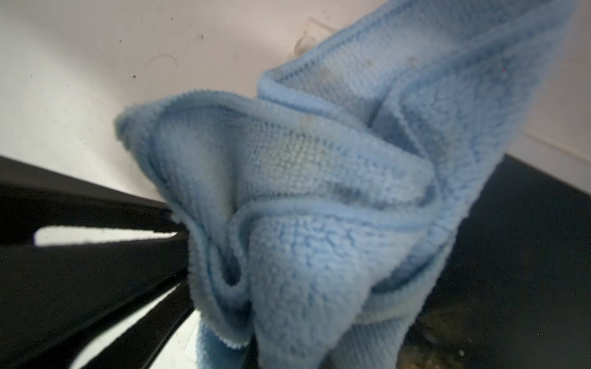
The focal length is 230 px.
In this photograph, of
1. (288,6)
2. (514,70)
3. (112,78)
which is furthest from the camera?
(112,78)

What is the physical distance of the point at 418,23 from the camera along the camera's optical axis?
7.8 centimetres

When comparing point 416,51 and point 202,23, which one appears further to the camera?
point 202,23

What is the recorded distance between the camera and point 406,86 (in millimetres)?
76

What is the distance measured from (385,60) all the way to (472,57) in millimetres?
25

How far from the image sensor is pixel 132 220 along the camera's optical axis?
0.071m

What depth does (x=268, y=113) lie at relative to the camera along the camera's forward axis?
0.077 metres

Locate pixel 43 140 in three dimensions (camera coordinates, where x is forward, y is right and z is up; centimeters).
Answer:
(14.6, -16.7, 2.7)

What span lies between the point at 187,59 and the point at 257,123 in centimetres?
6.6

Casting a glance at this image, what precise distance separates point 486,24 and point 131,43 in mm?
158

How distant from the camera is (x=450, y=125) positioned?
0.074 meters

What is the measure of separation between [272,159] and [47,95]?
172 mm

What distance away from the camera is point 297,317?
6.0cm

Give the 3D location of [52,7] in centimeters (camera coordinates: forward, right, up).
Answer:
(13.6, -15.3, 10.4)

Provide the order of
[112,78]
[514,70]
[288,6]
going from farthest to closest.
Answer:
[112,78] > [288,6] > [514,70]

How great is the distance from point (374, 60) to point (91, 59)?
157mm

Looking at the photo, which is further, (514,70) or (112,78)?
(112,78)

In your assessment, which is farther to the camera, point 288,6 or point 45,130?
point 45,130

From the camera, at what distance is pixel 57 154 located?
0.469 ft

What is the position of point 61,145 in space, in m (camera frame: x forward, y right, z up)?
(0.141, -0.150, 0.023)

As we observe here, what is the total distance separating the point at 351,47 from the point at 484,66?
41mm

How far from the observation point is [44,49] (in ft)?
0.457

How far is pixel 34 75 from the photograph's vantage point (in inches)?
5.65
